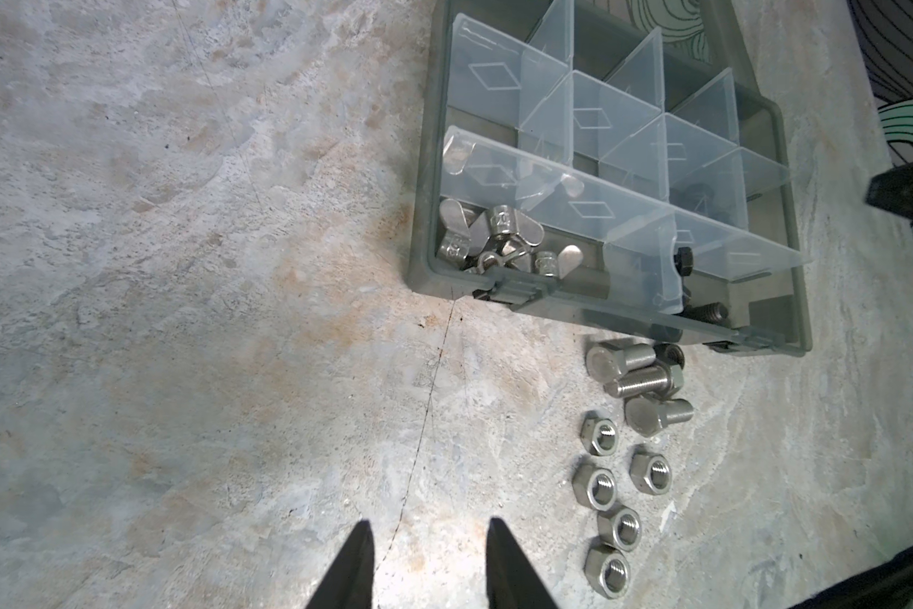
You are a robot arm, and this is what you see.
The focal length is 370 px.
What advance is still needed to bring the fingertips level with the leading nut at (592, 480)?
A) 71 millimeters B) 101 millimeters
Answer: B) 101 millimeters
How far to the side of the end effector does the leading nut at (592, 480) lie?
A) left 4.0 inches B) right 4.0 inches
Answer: B) right 4.0 inches
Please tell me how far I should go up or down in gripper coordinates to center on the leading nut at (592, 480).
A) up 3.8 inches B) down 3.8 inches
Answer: B) down 3.8 inches
